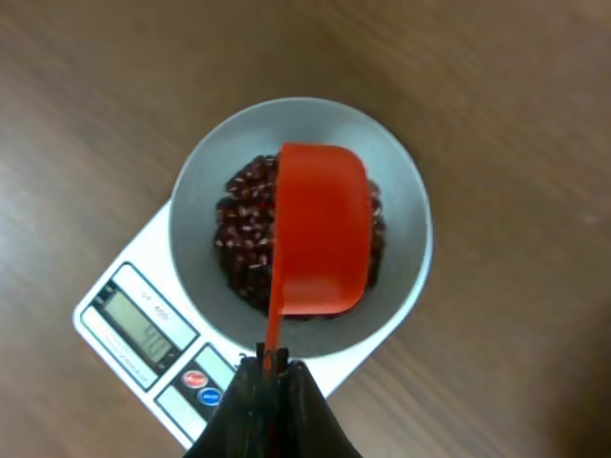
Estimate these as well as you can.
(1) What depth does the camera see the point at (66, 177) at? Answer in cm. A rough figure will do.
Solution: 29 centimetres
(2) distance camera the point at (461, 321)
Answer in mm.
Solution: 266 millimetres
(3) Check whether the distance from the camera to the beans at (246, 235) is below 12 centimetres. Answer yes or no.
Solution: No
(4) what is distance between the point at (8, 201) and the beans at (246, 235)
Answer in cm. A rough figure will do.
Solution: 20 centimetres
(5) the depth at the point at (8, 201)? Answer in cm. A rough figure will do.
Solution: 29 centimetres
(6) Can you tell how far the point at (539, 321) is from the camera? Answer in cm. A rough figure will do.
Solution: 26 centimetres
